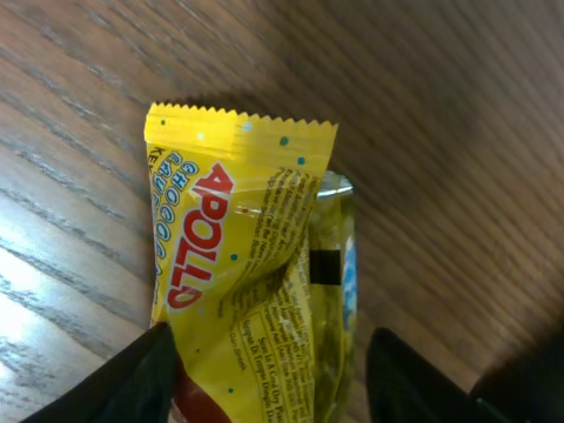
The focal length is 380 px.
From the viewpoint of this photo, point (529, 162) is six inches away.
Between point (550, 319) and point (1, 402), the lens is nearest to point (1, 402).
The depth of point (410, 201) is five inches.
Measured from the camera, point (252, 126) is three inches away.
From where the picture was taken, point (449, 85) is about five inches away.
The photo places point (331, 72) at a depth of five inches.
